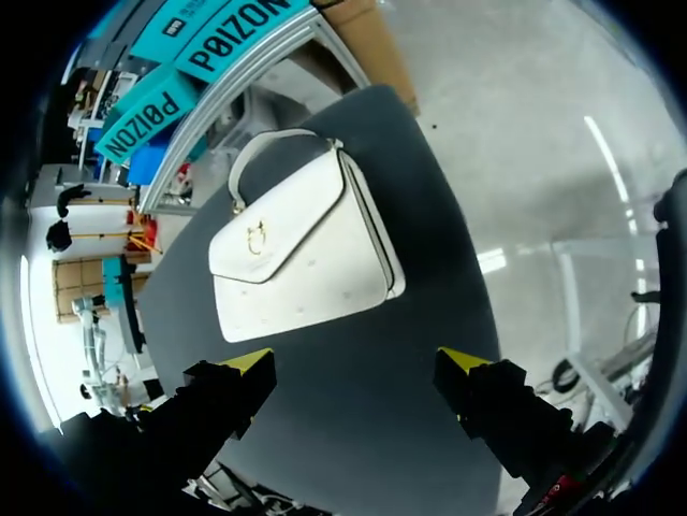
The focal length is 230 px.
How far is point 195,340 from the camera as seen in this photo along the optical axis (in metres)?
0.378

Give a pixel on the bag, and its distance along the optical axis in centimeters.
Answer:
(306,251), 17.0 centimeters

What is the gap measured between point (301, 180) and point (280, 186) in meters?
0.025

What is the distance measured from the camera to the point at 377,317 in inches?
8.39

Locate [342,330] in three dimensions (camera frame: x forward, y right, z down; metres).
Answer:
(0.229, -0.013, 0.066)

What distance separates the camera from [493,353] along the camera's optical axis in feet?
0.554

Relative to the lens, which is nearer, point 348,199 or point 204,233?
point 348,199

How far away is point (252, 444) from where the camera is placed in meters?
0.341

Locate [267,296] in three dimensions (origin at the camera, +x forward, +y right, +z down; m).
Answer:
(0.188, -0.077, 0.025)

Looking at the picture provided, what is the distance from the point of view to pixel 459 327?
7.17 inches

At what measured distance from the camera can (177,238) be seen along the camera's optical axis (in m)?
0.391

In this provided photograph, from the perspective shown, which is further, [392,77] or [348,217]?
[392,77]

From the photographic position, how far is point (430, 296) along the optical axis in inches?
7.56

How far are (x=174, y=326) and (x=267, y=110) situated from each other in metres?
1.113

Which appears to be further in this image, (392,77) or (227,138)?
(227,138)

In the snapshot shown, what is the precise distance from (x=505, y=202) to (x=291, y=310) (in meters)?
0.915

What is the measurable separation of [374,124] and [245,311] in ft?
0.755

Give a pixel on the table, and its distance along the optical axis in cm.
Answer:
[323,403], 24.7 cm

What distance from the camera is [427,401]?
195 mm
